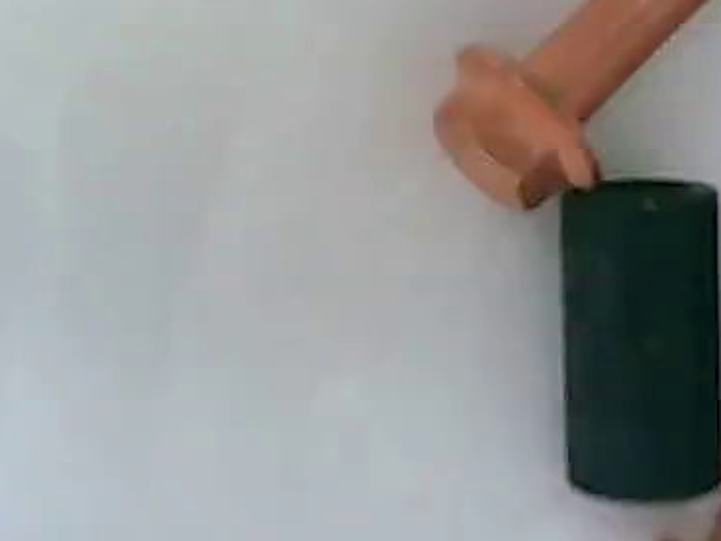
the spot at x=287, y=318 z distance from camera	22.0 centimeters
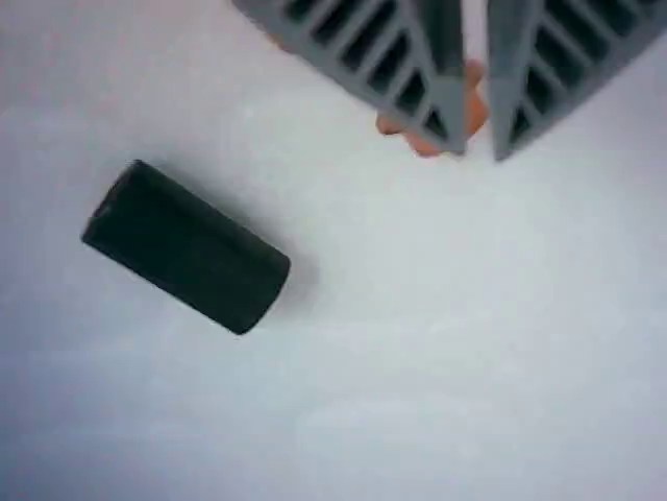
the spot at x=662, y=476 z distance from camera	14.4 centimeters
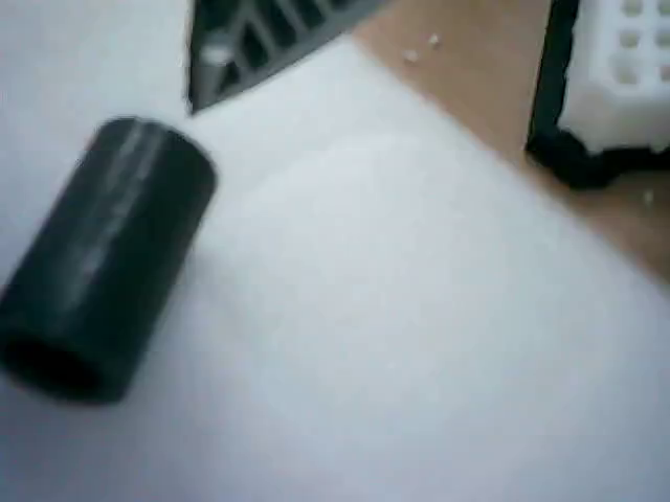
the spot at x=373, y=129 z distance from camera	13.8 centimeters
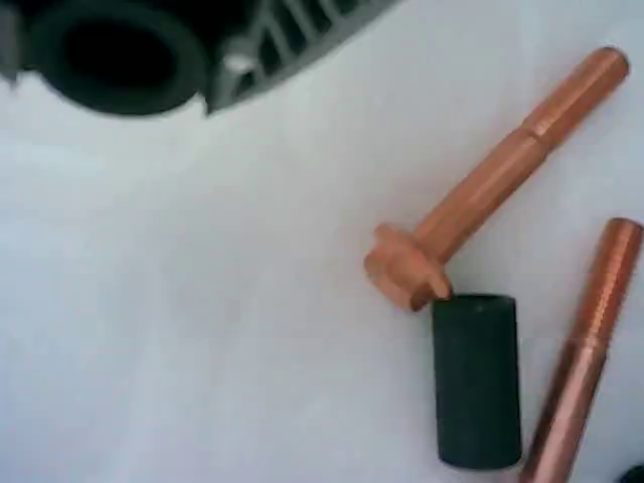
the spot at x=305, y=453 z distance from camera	20.2 centimeters
